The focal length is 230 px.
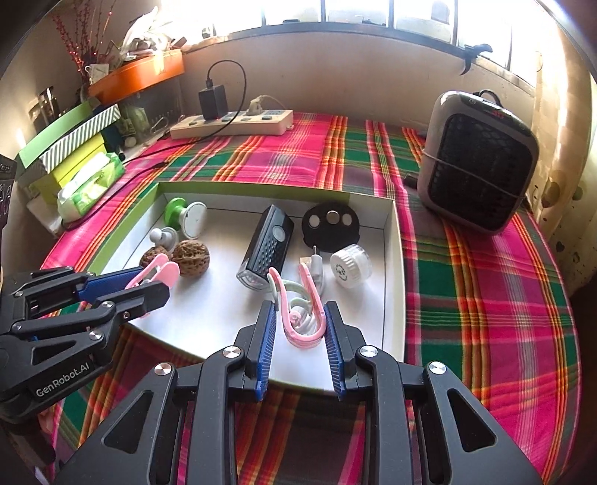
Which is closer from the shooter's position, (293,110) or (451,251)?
(451,251)

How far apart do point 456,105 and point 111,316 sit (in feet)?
0.922

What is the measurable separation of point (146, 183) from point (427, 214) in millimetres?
374

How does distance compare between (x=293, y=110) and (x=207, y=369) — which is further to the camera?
(x=293, y=110)

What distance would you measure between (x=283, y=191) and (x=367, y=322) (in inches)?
4.89

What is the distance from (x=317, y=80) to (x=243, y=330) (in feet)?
1.653

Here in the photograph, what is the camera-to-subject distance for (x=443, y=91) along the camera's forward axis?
0.311 meters

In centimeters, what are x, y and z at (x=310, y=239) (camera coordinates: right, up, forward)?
(1.1, 0.9, 17.8)

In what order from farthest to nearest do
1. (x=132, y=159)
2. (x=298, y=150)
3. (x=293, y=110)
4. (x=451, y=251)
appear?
1. (x=293, y=110)
2. (x=132, y=159)
3. (x=298, y=150)
4. (x=451, y=251)

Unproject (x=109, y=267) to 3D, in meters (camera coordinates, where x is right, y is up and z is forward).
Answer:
(-0.173, -0.016, 0.159)

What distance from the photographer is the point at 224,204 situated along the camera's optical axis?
0.215m

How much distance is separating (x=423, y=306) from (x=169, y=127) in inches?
25.21

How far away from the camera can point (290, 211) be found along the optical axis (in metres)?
0.204

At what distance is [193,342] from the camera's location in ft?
0.454

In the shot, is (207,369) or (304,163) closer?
(207,369)

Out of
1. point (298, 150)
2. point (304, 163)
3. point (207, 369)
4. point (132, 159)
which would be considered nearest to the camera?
point (207, 369)

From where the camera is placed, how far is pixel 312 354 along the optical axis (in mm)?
133

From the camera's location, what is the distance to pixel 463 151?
0.148 m

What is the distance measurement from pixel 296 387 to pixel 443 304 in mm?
128

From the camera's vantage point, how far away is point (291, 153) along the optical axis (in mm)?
299

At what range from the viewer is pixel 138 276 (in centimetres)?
13.2

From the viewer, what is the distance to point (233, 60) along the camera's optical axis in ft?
1.285

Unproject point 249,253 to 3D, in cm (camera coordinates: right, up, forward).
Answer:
(-3.3, -0.2, 15.6)
